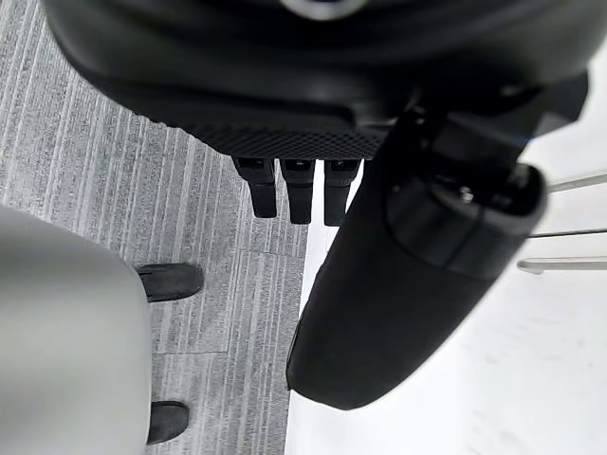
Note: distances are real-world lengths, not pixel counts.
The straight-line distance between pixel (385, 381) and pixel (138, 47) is 7.8 cm.
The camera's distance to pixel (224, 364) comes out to 57.7 cm.
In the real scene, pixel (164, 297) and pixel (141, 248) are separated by 9.8 cm, point to point.
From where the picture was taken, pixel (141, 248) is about 52.1 cm away.
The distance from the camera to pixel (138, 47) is 4.2 cm.
